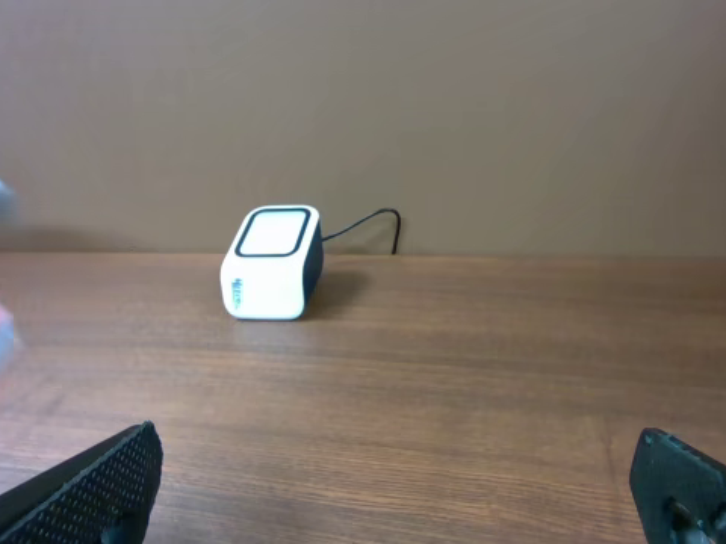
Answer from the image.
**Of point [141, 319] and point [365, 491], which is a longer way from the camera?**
point [141, 319]

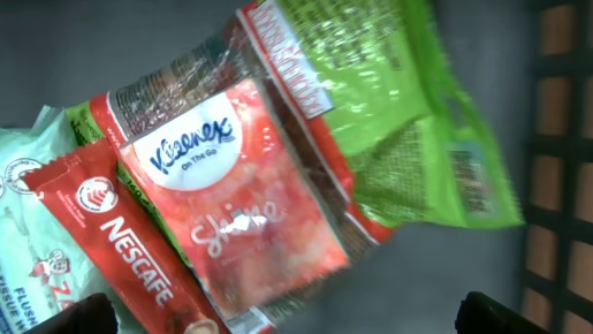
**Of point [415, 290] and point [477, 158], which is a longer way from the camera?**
point [415, 290]

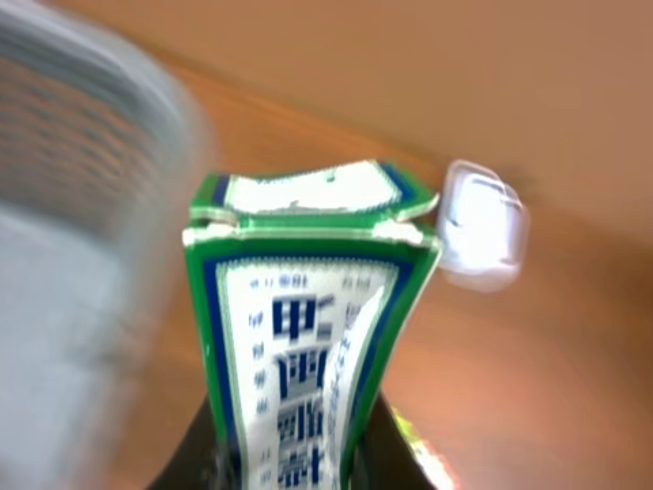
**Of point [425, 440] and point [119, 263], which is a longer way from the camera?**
point [425, 440]

